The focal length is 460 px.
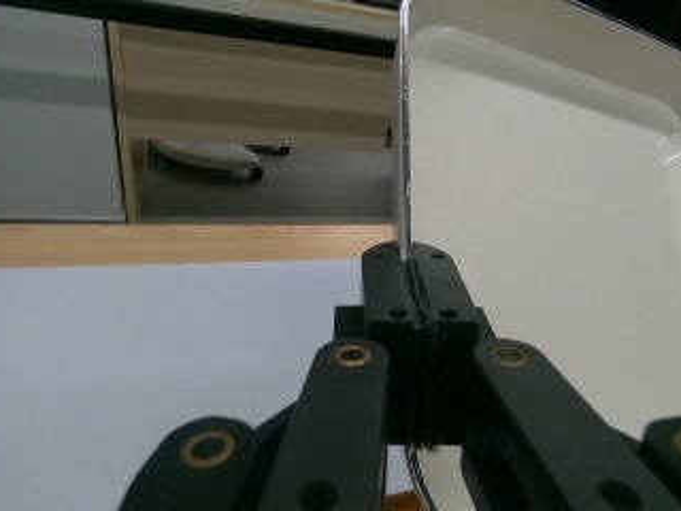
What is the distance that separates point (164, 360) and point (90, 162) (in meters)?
1.16

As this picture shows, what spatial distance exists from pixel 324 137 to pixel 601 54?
50.44 inches

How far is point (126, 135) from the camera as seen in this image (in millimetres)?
1266

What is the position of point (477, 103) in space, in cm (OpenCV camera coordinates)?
(5.5, -6.1, 18.3)

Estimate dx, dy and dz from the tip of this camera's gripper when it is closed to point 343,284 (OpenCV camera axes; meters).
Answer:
(-0.011, 0.016, 0.273)

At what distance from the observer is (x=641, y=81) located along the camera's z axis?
20.7 centimetres

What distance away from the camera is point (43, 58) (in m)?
1.10

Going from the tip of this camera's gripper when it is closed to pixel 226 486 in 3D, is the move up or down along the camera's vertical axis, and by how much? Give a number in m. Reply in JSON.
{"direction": "down", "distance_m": 0.018}

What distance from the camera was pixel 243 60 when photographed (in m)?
1.25

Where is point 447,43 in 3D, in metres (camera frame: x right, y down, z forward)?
(0.045, -0.088, 0.190)

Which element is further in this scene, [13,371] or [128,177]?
[128,177]

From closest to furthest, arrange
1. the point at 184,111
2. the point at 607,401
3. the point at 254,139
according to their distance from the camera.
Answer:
the point at 607,401 → the point at 184,111 → the point at 254,139

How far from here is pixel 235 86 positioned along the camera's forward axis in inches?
50.43

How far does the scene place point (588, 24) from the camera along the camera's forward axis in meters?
0.19

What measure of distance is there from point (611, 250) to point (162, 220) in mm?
1561

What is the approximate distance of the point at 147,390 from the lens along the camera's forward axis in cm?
26.9

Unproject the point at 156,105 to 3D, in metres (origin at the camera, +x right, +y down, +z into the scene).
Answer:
(-0.495, -0.404, 1.257)

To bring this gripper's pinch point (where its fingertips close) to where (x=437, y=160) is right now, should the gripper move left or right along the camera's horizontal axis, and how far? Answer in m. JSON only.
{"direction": "right", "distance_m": 0.021}

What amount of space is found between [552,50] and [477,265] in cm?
11.7

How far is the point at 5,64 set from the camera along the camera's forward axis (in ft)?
3.56

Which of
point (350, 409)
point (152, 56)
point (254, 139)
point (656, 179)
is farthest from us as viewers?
point (254, 139)

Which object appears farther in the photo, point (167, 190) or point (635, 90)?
point (167, 190)

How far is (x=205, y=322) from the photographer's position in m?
0.32

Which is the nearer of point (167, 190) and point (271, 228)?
point (271, 228)

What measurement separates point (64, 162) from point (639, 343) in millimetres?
1391

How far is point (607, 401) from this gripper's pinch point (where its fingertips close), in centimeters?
8.8

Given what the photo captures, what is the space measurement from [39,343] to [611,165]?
0.33 meters
